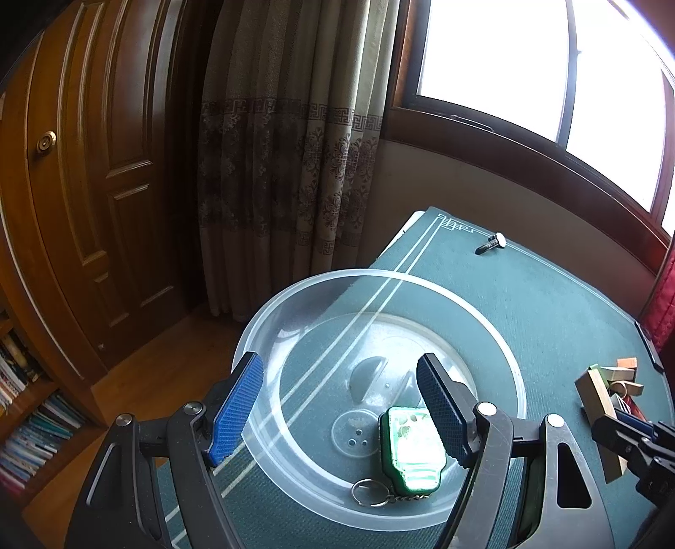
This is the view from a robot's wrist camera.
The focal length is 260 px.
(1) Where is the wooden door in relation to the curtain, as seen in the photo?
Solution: To the left of the curtain
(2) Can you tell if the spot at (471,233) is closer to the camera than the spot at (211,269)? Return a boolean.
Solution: true
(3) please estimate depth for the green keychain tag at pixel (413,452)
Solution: 12.5cm
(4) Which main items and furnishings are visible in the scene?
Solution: A clear plastic bowl, a green object with a key ring, a table, a box of small items, a curtain, a window, a wooden door and shelves of books are visible.
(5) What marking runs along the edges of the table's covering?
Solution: Thin, pale parallel lines
